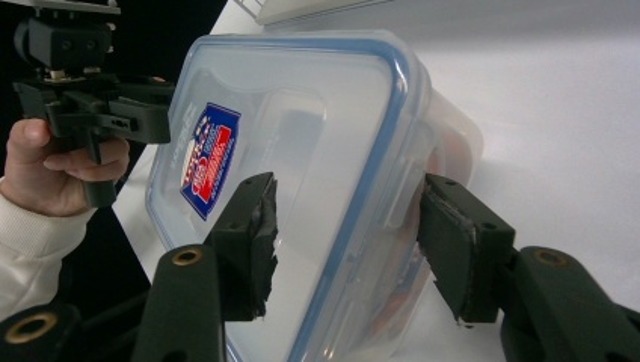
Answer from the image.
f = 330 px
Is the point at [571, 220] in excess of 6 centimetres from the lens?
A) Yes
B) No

A) Yes

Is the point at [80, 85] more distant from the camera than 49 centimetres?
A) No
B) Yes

A) No

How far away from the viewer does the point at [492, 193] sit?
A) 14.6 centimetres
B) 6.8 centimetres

A) 14.6 centimetres

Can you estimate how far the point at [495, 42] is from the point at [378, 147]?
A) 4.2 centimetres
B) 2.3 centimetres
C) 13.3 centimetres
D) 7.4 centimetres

C) 13.3 centimetres

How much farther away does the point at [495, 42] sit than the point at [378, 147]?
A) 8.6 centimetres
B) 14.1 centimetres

A) 8.6 centimetres

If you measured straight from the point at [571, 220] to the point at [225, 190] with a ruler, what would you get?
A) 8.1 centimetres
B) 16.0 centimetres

B) 16.0 centimetres

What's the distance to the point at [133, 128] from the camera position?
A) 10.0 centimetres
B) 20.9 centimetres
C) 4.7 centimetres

B) 20.9 centimetres

